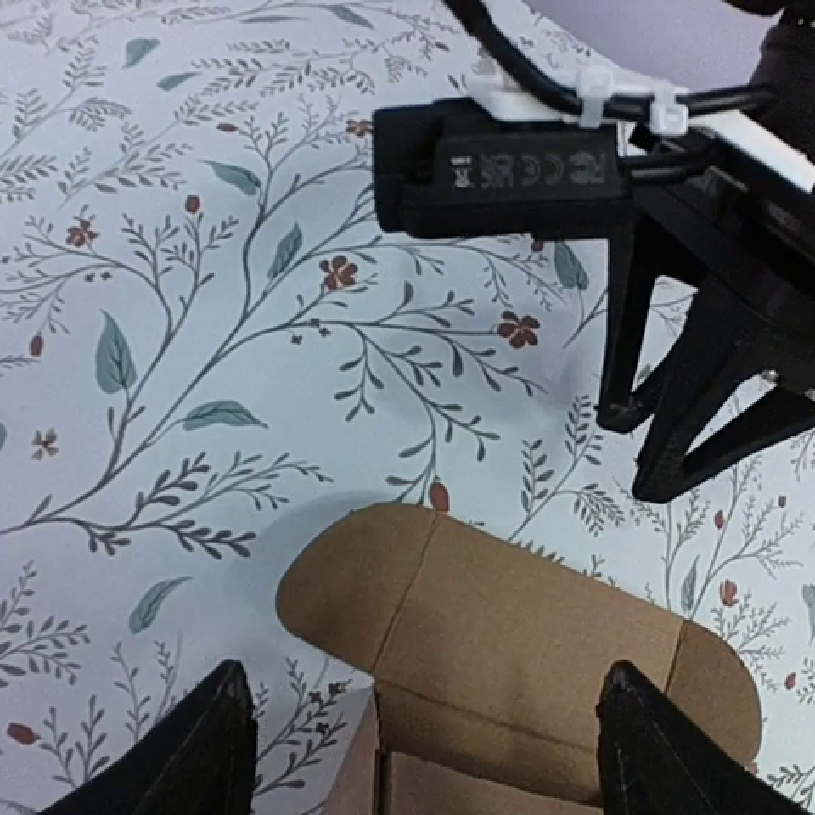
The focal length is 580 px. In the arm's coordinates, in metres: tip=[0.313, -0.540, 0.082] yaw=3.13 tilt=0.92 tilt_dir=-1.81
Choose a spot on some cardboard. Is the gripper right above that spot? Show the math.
Cardboard: at (488, 644)
Going straight down, the gripper lands at: (353, 681)
Offset right in the image ~ 0.043 m
Offset up in the image ~ 0.011 m
Image right, in the arm's axes = (cos(yaw), sin(yaw)) = (cos(3.13), sin(3.13)) = (-1.000, 0.012)
Image up, in the arm's axes = (-sin(yaw), cos(yaw)) = (-0.012, -1.000)
Move = offset right * image right + offset up * image up = 0.043 * (-1.000, 0.012) + 0.011 * (-0.012, -1.000) = (-0.043, -0.010) m
Target = tip + move = (0.313, -0.540) + (-0.043, -0.010) = (0.270, -0.550) m
Length of the move = sqrt((-0.043)**2 + (-0.010)**2) = 0.044 m
Lined up (within 0.02 m)? 0.044 >= 0.02, so no
